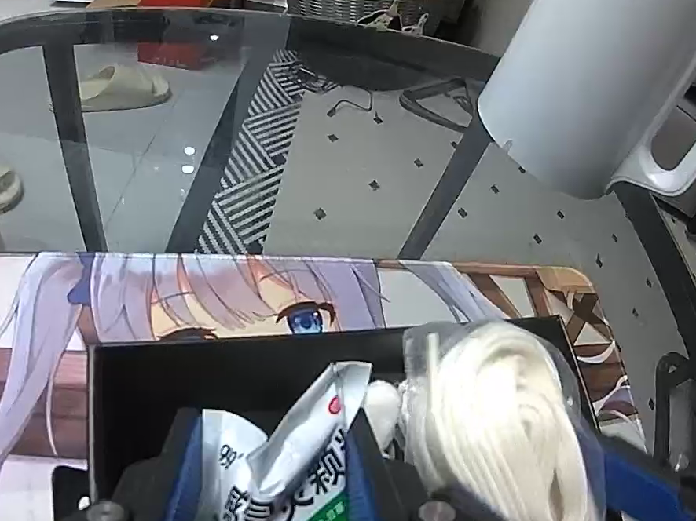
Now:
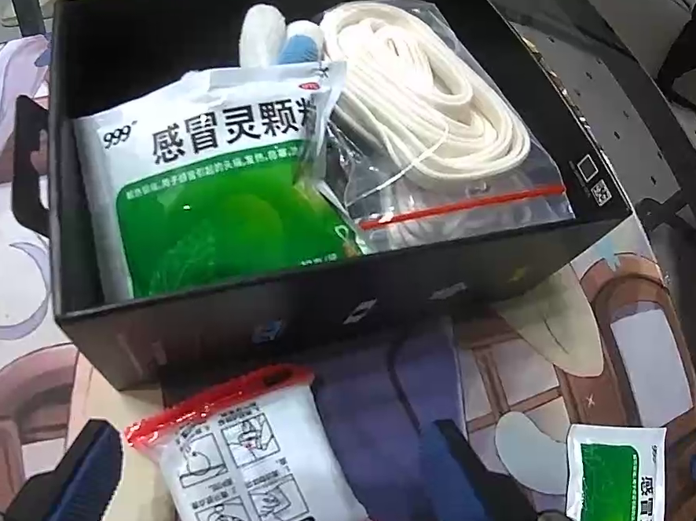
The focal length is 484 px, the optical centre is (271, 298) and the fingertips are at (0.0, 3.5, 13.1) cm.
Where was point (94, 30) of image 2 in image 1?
[126, 376]
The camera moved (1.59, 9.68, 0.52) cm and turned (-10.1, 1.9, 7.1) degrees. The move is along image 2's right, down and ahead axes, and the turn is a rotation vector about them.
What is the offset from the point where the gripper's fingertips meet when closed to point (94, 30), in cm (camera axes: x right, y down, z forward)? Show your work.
Same point in image 1: (126, 376)
Lens distortion: too large to triangulate
Depth by eye ≈ 13.9 cm
Right of the camera ≈ -6.0 cm
Down from the camera ≈ -9.2 cm
Offset = (right, down, depth) - fingertips = (-6.0, -9.2, 13.9) - (0.0, 3.5, 13.1) = (-6.0, -12.7, 0.8) cm
Would closing now pinch that exact spot? no
